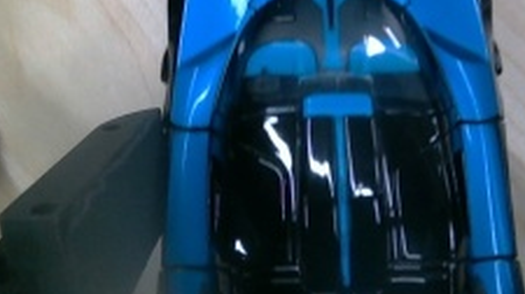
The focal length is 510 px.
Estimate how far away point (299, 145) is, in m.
0.083
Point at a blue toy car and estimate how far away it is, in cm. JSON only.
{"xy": [339, 278], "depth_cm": 7.6}
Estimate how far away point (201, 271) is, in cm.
8.1
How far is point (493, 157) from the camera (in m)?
0.093
